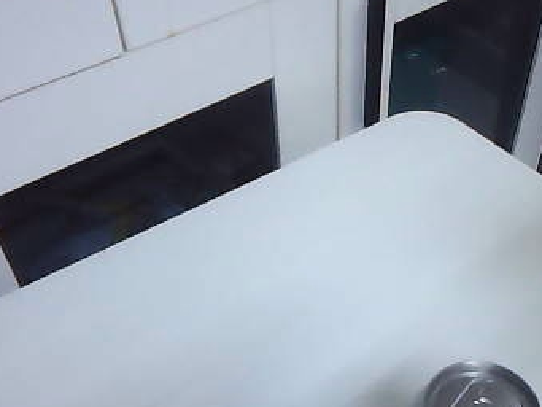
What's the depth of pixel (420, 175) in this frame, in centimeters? About 61.8 cm
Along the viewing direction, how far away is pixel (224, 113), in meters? About 0.642 m
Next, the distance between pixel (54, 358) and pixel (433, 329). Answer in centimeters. About 25.8 cm
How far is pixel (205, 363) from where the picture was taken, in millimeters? About 486 mm
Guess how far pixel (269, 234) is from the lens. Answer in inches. About 22.6 in
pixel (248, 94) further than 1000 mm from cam Nope
